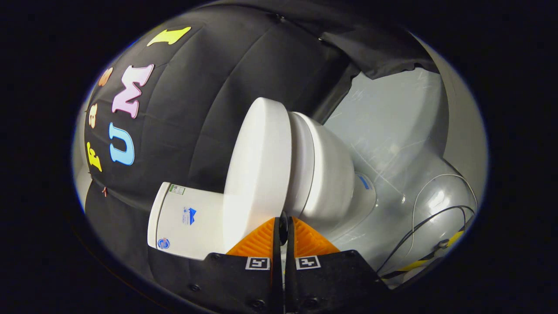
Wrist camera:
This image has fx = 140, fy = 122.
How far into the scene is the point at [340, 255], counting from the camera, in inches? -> roughly 2.5 in
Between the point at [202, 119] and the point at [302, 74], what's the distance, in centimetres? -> roughly 56.8 cm
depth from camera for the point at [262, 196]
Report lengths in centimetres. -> roughly 13.6 cm
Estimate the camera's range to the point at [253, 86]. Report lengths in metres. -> roughly 0.580 m
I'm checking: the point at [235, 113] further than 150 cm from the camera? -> nope
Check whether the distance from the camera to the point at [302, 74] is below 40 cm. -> nope
